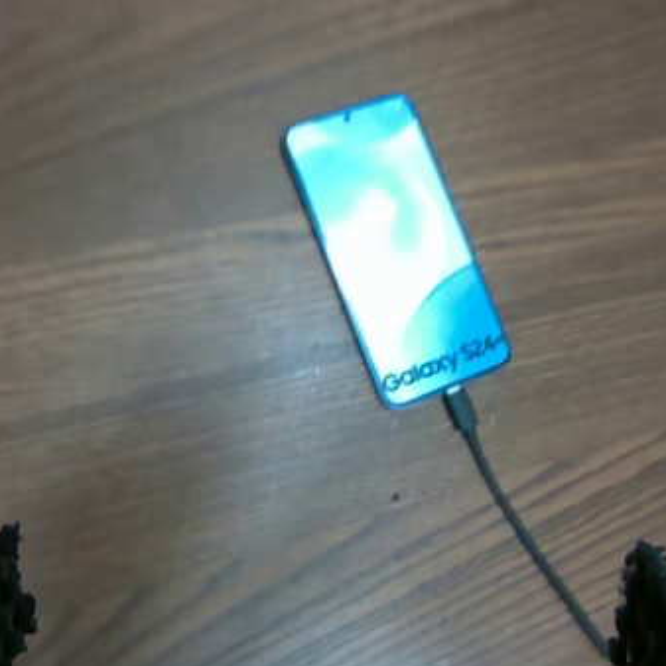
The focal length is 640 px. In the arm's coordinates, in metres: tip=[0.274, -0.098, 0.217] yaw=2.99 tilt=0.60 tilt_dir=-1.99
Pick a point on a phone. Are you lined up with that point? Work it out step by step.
Phone: pixel (369, 178)
Going straight down, the gripper lands at: (245, 479)
Offset right in the picture: about 0.062 m
Offset up in the picture: about 0.157 m
Picture right, in the arm's axes = (cos(yaw), sin(yaw)) = (cos(2.99), sin(2.99)) = (-0.989, 0.151)
Picture up, in the arm's axes = (-sin(yaw), cos(yaw)) = (-0.151, -0.989)
Move = offset right * picture right + offset up * picture up = 0.062 * (-0.989, 0.151) + 0.157 * (-0.151, -0.989) = (-0.085, -0.146) m
Goal = tip + move = (0.274, -0.098) + (-0.085, -0.146) = (0.189, -0.244) m
Distance to move = sqrt((-0.085)^2 + (-0.146)^2) = 0.169 m
Lined up (within 0.02 m)? 0.169 >= 0.02, so no
